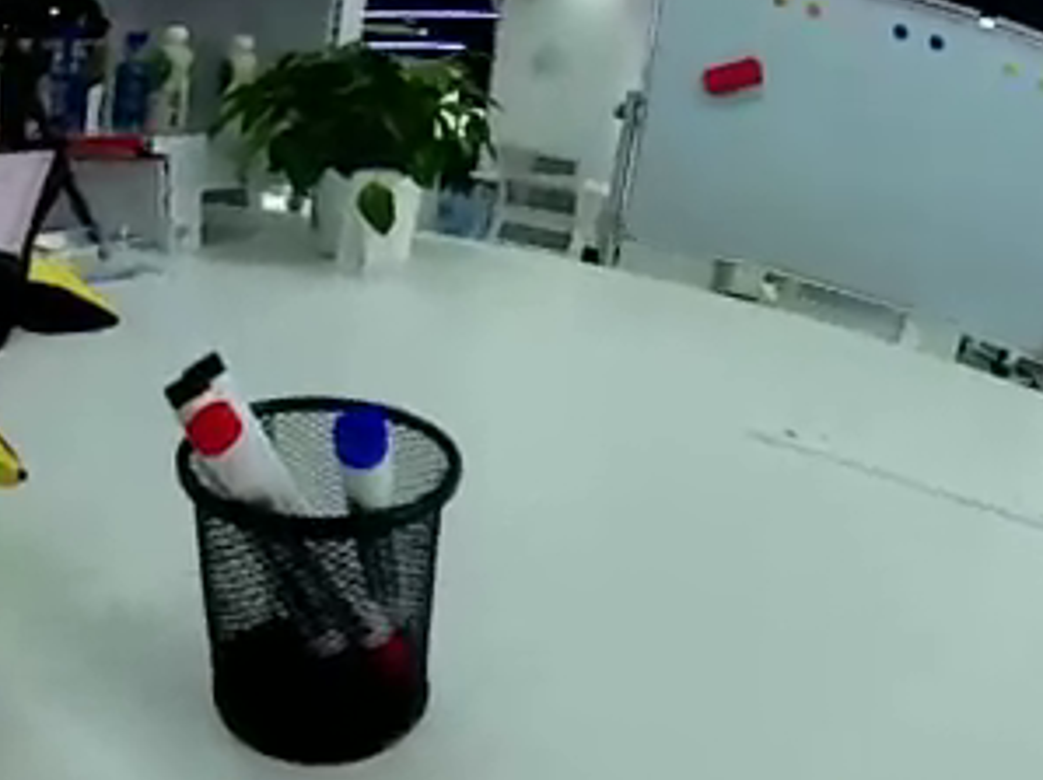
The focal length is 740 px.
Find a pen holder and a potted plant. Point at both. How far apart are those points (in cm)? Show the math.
Pen holder: pixel (313, 596), depth ~ 20.0 cm
Potted plant: pixel (351, 124), depth ~ 84.2 cm
Gap across the image ~ 47.2 cm
Depth gap = 84.2 - 20.0 = 64.2 cm
Straight-line distance = sqrt(gap across the image**2 + depth gap**2) = sqrt(47.2**2 + 64.2**2) = 79.7 cm
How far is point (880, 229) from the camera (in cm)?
117.7
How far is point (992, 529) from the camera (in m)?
0.45
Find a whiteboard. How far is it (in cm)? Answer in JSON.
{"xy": [904, 166], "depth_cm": 111.3}
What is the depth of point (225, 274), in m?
0.85
